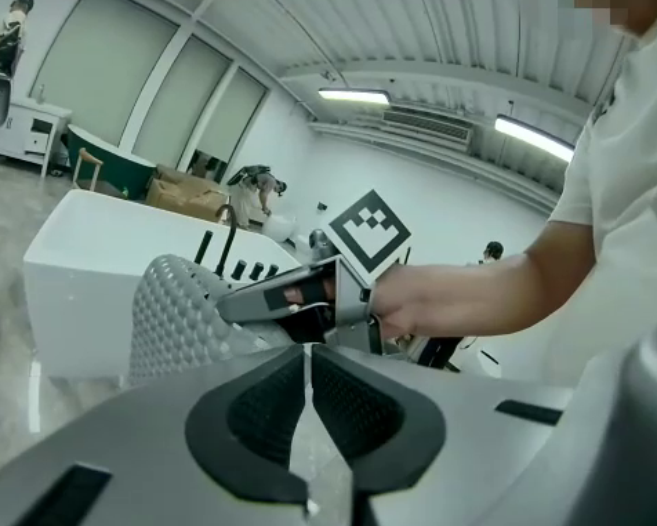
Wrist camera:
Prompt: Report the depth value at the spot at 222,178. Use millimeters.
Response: About 3295 mm.

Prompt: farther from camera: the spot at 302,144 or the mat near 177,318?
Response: The spot at 302,144.

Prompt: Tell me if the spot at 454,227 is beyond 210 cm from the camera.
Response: Yes.

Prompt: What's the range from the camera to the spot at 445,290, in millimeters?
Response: About 187 mm.

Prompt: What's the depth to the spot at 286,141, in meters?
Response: About 3.741 m.

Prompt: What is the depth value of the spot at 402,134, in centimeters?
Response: About 273.9 cm.

